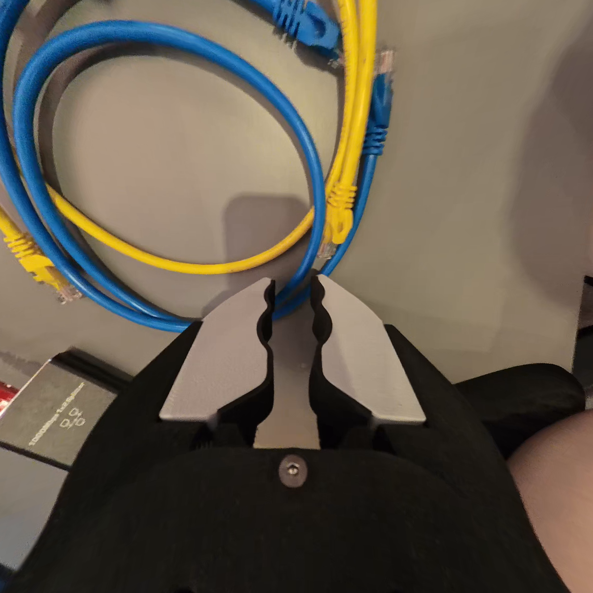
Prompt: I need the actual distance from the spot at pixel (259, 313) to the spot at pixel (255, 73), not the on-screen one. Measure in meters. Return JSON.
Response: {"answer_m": 0.102}

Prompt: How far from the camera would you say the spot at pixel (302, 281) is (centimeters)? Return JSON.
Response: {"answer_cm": 15.4}

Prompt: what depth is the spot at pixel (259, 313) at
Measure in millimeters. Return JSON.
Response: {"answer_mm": 99}

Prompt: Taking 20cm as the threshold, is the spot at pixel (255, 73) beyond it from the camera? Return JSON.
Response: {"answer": false}

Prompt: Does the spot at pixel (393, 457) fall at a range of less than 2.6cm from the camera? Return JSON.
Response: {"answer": false}

